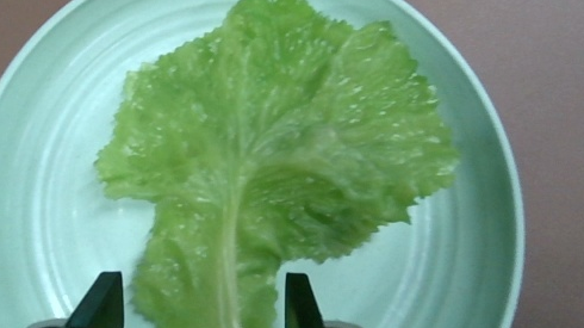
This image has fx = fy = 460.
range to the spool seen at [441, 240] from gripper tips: Can't see any spool.
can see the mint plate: 1.
